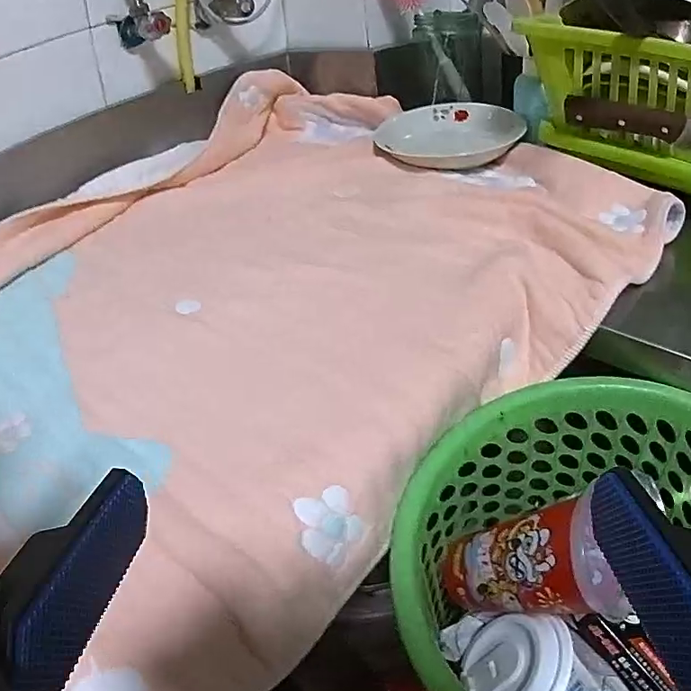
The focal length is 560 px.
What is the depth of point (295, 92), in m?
0.77
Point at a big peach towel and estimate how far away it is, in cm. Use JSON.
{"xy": [264, 328], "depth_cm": 38.9}
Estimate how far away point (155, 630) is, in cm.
21.0
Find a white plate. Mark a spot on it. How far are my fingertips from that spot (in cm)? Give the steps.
Where the fingertips would meet: pixel (368, 470), depth ≈ 12.9 cm
White plate: pixel (444, 134), depth ≈ 67.5 cm
Ahead = object depth - fingertip depth = 67.5 - 12.9 = 54.6 cm
Right of the fingertips ≈ 10.0 cm
Down from the fingertips ≈ -27.0 cm
Straight-line distance = √(ahead² + right² + down²) = √(54.6² + 10.0² + (-27.0)²) = 61.7 cm
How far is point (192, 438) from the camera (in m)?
0.31
